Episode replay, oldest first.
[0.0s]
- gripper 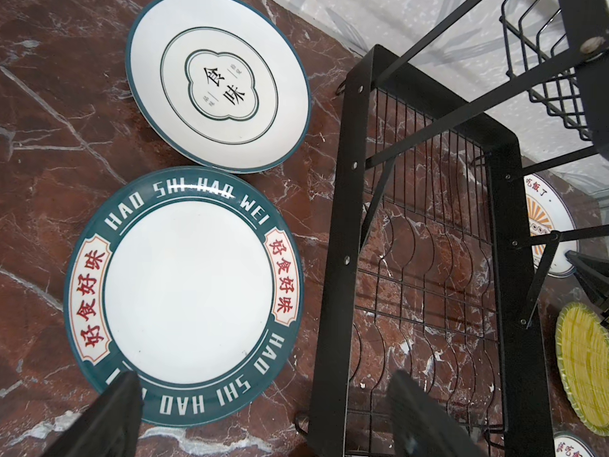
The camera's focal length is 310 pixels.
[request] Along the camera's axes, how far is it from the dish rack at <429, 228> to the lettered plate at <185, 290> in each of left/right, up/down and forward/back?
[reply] left by 299 mm, down by 43 mm and back by 162 mm
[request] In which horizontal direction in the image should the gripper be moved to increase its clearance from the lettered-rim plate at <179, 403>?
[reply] right
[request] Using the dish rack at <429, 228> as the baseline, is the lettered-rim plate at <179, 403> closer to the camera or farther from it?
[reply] closer
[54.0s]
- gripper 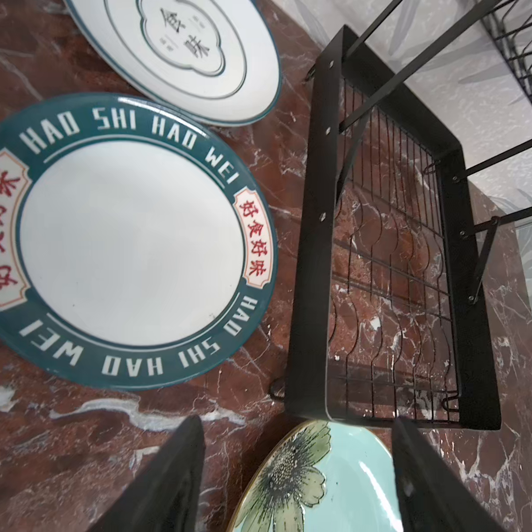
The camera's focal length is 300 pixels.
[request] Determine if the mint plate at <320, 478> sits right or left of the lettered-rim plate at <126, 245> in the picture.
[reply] right
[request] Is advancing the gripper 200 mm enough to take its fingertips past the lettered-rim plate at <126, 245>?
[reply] yes
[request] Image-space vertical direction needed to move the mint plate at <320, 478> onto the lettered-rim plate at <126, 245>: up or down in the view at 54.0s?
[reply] up
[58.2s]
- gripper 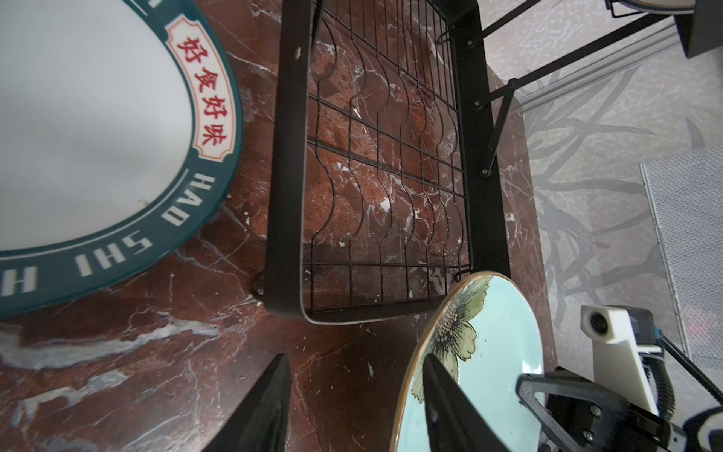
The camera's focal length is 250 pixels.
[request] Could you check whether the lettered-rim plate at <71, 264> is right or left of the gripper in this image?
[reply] left
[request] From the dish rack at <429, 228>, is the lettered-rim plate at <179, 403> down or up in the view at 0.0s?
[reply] down
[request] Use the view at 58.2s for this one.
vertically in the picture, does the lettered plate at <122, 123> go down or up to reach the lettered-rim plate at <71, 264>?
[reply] down
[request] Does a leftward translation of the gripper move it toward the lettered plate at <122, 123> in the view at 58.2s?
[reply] yes
